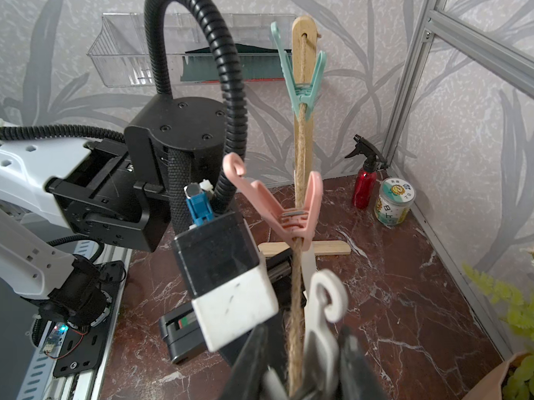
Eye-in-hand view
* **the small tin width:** 0.076 m
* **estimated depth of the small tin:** 0.624 m
